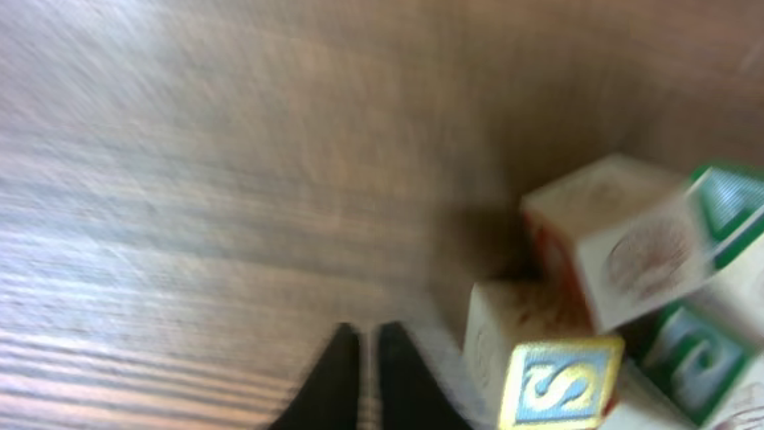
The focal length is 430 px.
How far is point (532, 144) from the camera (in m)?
0.122
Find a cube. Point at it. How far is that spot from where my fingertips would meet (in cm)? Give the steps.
Where the fingertips would meet: pixel (371, 344), depth ≈ 9.5 cm
Cube: pixel (613, 217), depth ≈ 9.9 cm
Forward = object depth - fingertip depth = 9.9 - 9.5 = 0.4 cm
Right of the fingertips ≈ 5.6 cm
Down from the fingertips ≈ -2.8 cm
Distance = √(forward² + right² + down²) = √(0.4² + 5.6² + (-2.8)²) = 6.3 cm
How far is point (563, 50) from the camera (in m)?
0.116
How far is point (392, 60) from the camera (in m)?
0.112
